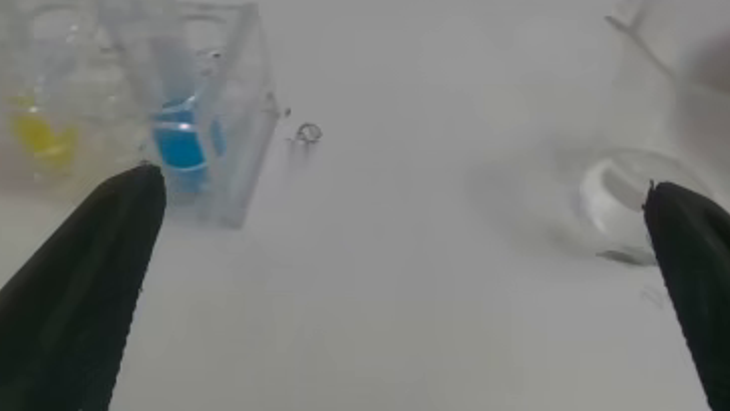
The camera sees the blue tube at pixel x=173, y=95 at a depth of 279 mm.
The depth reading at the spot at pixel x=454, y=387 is 273 mm.
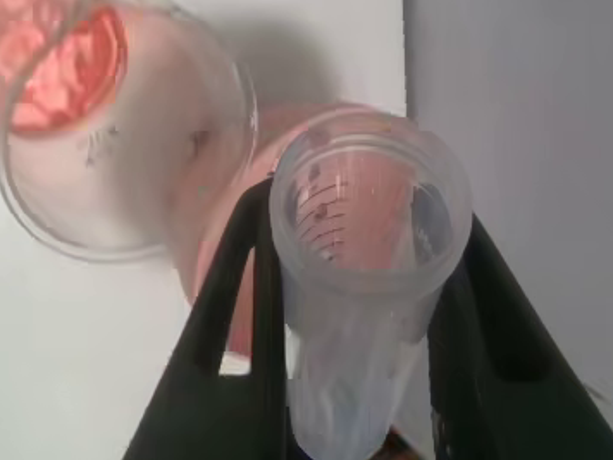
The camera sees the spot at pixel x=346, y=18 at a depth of 325 mm.
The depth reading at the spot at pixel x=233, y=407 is 76 mm.
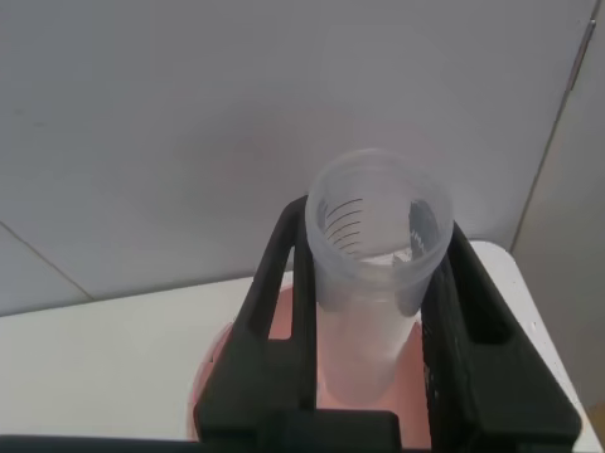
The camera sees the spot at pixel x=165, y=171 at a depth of 283 mm.
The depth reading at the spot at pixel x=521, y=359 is 70 mm.
